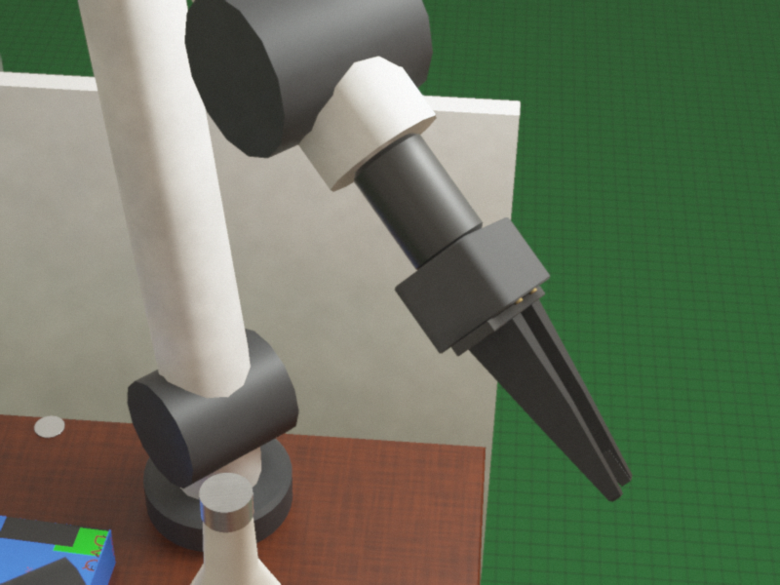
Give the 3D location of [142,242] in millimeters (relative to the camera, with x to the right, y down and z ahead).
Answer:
(-173, -35, 1123)

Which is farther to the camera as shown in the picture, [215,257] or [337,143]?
[215,257]

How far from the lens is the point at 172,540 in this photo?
1260 mm

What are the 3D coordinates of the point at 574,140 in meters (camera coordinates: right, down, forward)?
(0.353, -0.289, 3.066)

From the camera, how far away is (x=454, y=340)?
803mm

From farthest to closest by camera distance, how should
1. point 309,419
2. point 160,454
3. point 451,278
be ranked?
point 309,419 > point 160,454 > point 451,278

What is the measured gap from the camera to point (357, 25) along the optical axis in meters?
0.820

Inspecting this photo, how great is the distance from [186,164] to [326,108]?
0.289 m

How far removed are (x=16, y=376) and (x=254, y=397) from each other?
0.460 meters

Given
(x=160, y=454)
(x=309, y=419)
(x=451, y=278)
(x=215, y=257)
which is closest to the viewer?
(x=451, y=278)

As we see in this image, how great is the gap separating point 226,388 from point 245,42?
0.432 meters

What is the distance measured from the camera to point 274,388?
47.69 inches

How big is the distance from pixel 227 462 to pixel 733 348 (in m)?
1.569

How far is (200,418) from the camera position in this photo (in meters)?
1.179

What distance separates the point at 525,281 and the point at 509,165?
21.47 inches

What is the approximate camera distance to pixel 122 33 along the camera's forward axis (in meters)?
1.033

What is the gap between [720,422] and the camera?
2.492 m

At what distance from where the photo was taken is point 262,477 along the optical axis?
1273mm

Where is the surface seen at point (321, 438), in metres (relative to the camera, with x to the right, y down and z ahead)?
(-0.058, 0.123, 1.355)

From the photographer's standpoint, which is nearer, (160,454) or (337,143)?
(337,143)

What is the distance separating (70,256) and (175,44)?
467 mm

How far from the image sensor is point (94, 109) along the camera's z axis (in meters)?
1.364
